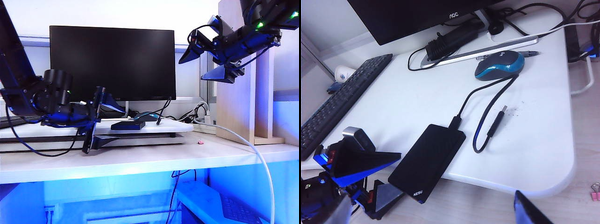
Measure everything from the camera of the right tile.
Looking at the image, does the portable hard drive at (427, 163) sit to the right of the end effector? nope
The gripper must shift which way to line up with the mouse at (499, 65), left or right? right
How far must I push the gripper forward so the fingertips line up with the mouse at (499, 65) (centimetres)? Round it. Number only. 31
